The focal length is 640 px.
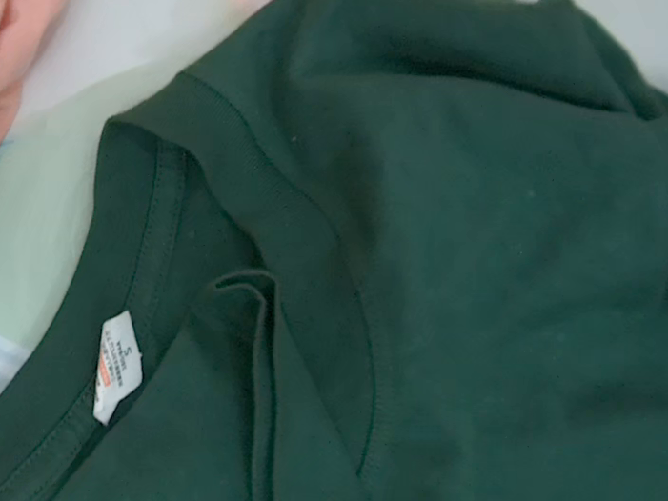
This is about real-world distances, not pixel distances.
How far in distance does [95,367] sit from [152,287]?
0.107ft

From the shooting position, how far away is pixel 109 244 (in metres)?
0.212

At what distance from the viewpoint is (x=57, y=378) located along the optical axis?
19.2 centimetres

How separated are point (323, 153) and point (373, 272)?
4.2cm

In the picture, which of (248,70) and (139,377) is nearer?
(139,377)

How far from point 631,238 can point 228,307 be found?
0.419 feet

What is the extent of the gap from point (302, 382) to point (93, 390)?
0.221ft

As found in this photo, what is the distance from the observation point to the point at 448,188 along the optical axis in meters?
0.239

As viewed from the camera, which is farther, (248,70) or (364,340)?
(248,70)

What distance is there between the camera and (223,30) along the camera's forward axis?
253mm

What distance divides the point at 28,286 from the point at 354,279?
10.8 cm

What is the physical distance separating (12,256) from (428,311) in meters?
0.137

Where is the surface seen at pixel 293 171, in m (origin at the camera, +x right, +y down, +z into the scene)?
(-0.015, -0.025, 0.236)

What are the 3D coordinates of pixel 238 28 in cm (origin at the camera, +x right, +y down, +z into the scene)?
(-3.7, -7.8, 25.6)

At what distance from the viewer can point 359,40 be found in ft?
0.849

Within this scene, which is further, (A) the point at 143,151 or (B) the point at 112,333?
(A) the point at 143,151

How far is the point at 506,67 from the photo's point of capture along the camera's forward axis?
10.57 inches

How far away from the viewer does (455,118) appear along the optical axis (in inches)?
9.68

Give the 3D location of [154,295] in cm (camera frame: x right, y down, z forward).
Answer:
(-5.8, 1.3, 21.2)

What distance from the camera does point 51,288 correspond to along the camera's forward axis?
20.3cm

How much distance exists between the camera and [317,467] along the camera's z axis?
0.678ft
